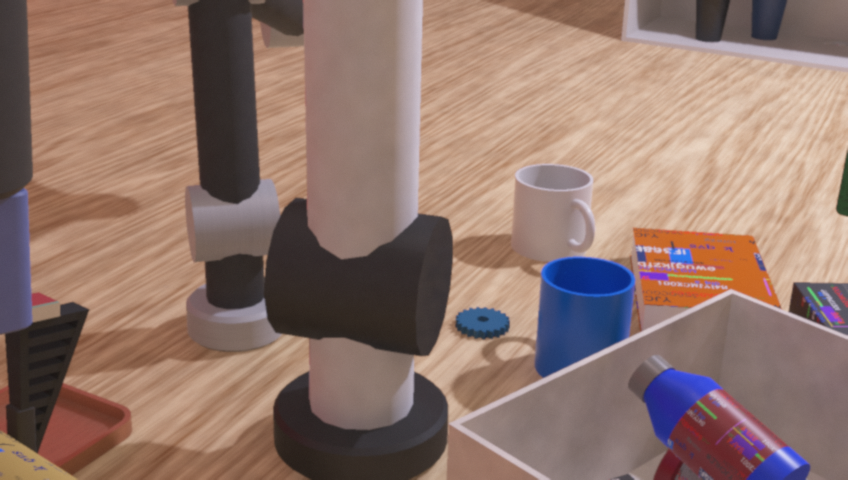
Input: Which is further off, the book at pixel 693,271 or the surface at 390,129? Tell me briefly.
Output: the book at pixel 693,271
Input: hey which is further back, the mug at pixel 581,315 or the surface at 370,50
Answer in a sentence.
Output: The mug at pixel 581,315 is further away.
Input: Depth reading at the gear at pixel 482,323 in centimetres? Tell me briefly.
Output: Roughly 106.4 centimetres.
